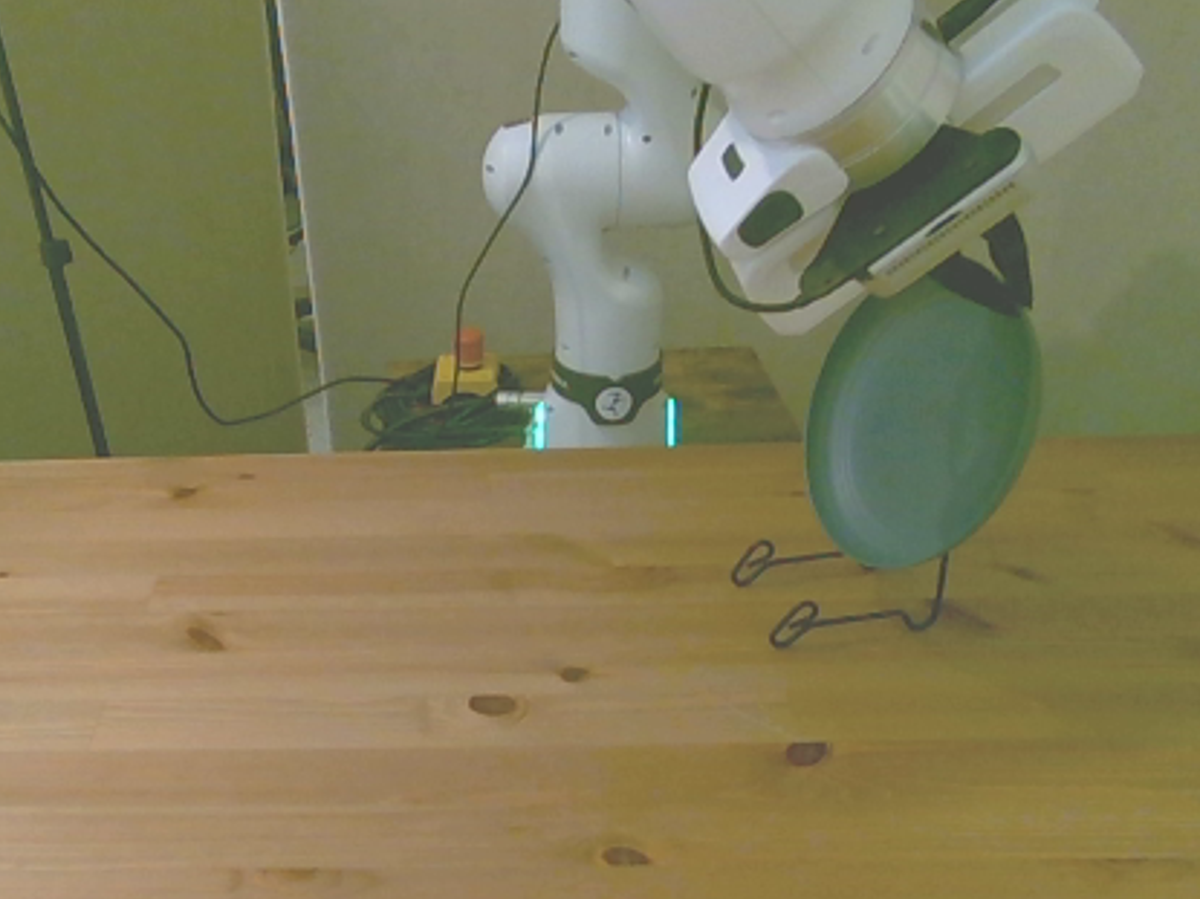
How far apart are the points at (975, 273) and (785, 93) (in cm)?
19.2
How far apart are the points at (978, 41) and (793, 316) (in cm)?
15.0
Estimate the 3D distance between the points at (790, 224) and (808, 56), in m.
0.090
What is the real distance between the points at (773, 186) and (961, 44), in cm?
10.0
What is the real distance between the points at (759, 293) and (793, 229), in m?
0.042
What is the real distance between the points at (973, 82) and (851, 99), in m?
0.074
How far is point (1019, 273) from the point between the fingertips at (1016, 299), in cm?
3.4
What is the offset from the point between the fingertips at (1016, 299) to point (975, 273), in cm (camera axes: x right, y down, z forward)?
-3.9, -0.7, -3.4
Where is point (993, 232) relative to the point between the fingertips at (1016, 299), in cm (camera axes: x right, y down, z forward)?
-4.0, -2.3, -5.4
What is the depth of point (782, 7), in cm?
43.3
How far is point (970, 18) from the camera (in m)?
0.487
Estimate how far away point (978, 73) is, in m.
0.495
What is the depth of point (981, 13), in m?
0.485
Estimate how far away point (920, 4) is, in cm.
47.0
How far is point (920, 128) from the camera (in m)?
0.486
